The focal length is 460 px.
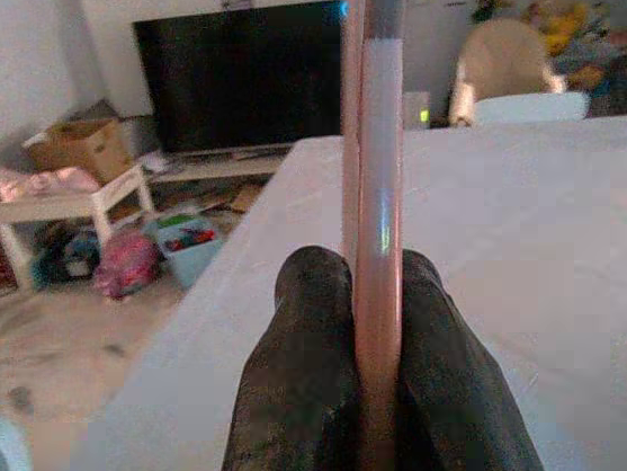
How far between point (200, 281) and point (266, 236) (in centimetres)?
9.5

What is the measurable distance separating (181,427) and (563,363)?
0.689 feet

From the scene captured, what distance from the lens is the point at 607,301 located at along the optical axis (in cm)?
30.0

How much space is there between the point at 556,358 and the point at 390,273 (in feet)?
0.779

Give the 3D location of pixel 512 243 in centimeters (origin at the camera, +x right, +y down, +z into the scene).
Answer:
(17.1, 0.7, 38.7)

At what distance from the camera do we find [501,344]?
0.271m

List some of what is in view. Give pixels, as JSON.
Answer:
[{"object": "cardboard box", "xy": [75, 145]}]

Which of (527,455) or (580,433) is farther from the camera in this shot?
(580,433)

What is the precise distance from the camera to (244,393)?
0.198 ft

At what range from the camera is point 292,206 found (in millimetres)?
524

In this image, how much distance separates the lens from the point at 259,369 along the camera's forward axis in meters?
0.062

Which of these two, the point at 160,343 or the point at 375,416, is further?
the point at 160,343

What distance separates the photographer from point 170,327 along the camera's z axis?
1.040 ft

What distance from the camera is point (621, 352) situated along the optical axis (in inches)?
10.05

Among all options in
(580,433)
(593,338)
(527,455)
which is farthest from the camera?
(593,338)

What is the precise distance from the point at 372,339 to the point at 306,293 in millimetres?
14

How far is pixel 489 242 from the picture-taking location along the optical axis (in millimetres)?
394

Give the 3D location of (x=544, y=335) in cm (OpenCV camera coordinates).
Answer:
(14.1, 6.1, 27.5)
